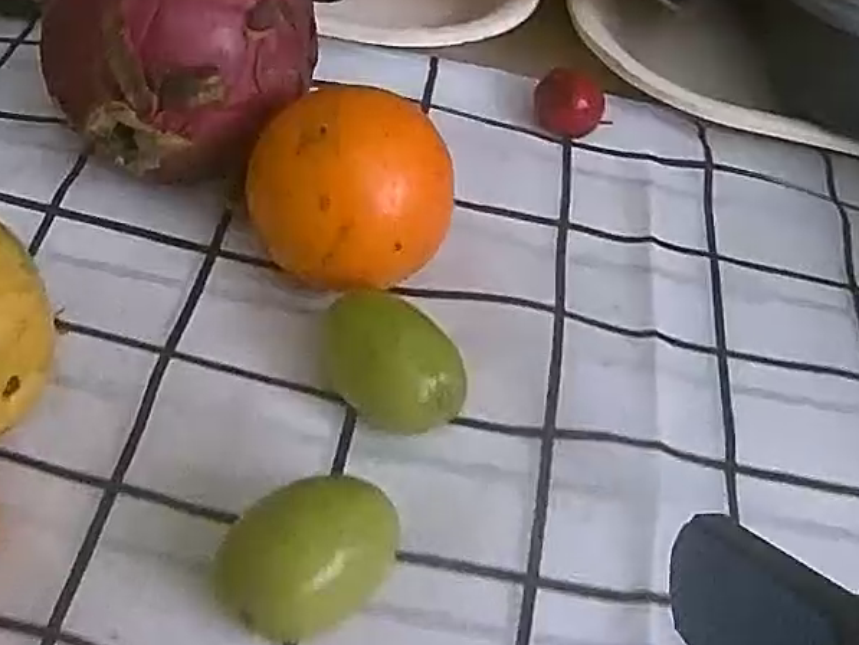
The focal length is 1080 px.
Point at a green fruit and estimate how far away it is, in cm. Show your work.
Pixel: (307, 555)
Edges: (242, 621), (376, 487)
Span in the image = √((376 − 242)² + (621 − 487)²) = 190 px
Physical span ≈ 3.8 cm
Depth = focal length × physical span / span in the image = 1080 × 3.8 / 190 = 21.6 cm
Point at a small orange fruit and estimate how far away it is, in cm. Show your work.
Pixel: (347, 177)
Edges: (246, 187), (452, 187)
Span in the image = 452 − 246 = 206 px
Physical span ≈ 5.0 cm
Depth = focal length × physical span / span in the image = 1080 × 5.0 / 206 = 26.2 cm
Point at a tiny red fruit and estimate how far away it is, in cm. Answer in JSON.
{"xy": [570, 107], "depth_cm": 33.0}
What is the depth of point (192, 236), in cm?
29.3
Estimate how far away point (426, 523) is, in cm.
23.3
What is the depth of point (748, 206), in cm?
32.0
